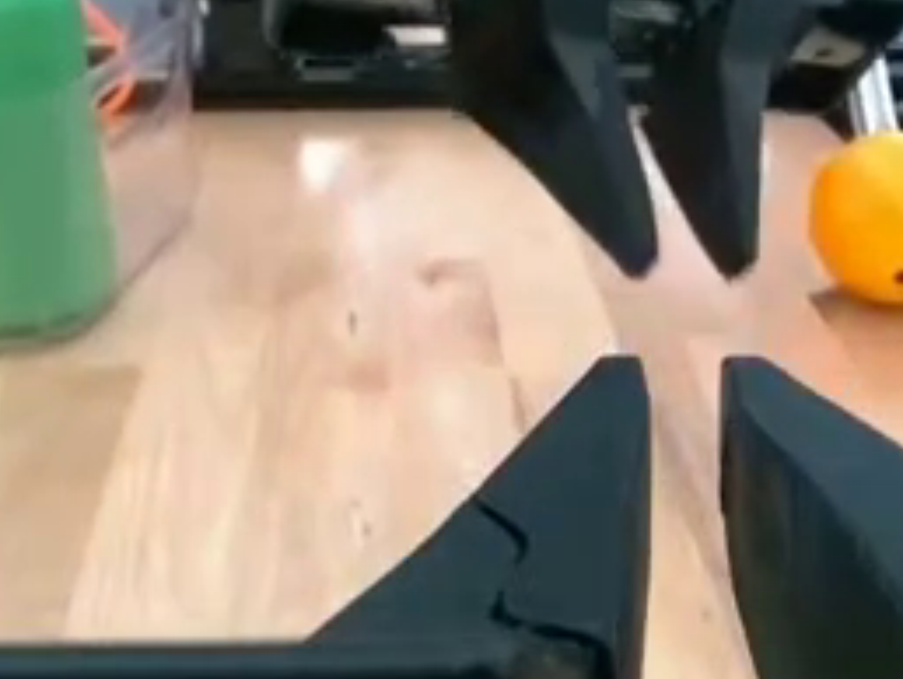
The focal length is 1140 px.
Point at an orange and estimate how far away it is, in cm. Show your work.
Location: (894, 222)
Endpoints: (894, 134), (894, 302)
Span in pixels = 302 − 134 = 168 px
Actual span ≈ 7.6 cm
Depth = focal length × actual span ÷ span in pixels = 1140 × 7.6 ÷ 168 = 51.6 cm
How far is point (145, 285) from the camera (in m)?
0.510
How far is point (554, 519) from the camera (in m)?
0.072
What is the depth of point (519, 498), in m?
0.076
